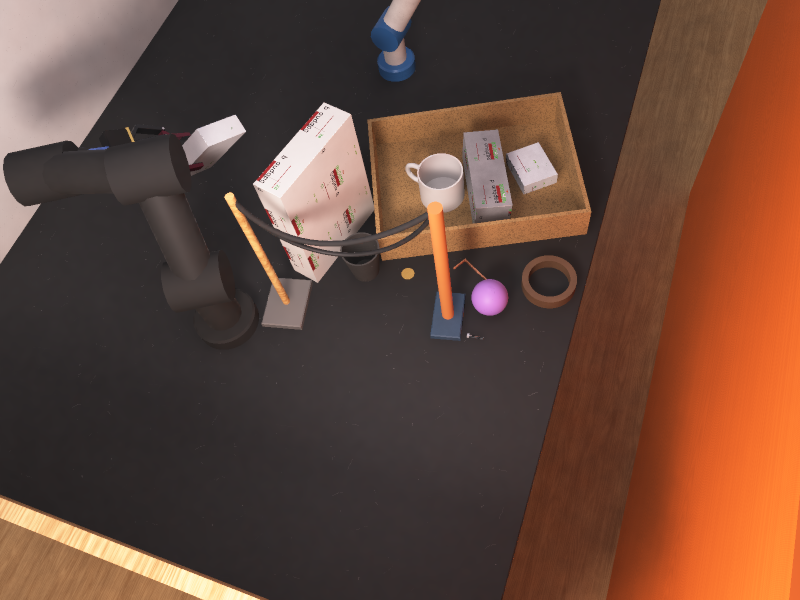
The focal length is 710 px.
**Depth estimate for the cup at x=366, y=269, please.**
roughly 1.33 m

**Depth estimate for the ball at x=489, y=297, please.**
roughly 1.26 m

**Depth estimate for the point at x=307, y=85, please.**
roughly 1.65 m

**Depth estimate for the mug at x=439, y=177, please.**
roughly 1.47 m

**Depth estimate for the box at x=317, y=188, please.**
roughly 1.23 m

